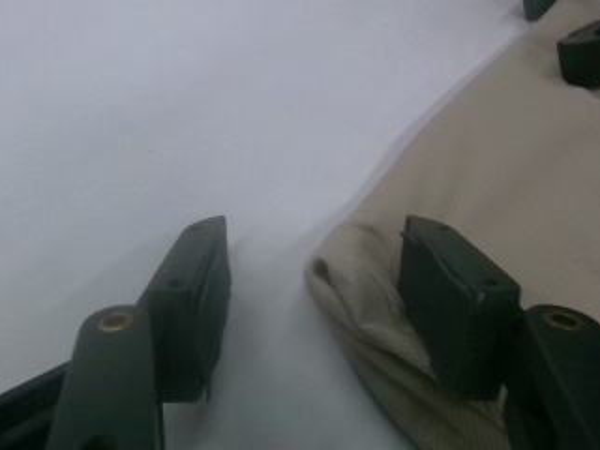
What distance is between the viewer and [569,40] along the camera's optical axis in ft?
0.59

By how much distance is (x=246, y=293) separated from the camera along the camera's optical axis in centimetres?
12.2

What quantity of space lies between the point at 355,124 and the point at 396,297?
0.09m

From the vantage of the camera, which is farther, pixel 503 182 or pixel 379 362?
pixel 503 182

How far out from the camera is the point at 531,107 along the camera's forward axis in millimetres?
183

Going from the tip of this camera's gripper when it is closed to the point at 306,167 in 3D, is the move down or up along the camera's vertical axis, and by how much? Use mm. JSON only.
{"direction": "up", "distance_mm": 30}

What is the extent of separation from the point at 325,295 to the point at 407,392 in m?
0.03

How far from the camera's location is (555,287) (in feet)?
0.41

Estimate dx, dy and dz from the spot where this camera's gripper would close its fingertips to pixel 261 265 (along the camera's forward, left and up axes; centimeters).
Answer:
(1.7, 1.5, -0.5)

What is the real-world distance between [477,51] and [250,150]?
0.13 meters

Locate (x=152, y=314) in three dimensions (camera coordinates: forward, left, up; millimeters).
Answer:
(72, 27, -16)

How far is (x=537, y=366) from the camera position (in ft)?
0.21

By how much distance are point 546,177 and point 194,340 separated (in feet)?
0.50

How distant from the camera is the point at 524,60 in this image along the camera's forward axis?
7.90 inches

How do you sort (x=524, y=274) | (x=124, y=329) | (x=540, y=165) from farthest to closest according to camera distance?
(x=540, y=165), (x=524, y=274), (x=124, y=329)

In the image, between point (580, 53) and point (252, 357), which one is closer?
point (252, 357)

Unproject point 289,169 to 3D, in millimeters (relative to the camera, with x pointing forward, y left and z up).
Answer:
(161, 4, 22)

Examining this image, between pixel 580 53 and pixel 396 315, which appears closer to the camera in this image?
pixel 396 315

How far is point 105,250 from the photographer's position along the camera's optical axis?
0.445 feet

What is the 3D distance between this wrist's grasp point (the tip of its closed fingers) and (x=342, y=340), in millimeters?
25

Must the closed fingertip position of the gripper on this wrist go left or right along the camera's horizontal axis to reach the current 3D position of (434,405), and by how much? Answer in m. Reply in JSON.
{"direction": "right", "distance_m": 0.027}

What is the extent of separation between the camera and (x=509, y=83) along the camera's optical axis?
0.626 feet

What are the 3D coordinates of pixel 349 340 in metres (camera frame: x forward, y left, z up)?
(0.104, -0.012, -0.029)

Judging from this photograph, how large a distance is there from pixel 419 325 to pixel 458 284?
0.02m

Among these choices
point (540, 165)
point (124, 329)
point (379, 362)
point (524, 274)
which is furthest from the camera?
point (540, 165)

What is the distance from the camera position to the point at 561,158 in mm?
170

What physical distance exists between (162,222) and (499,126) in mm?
142
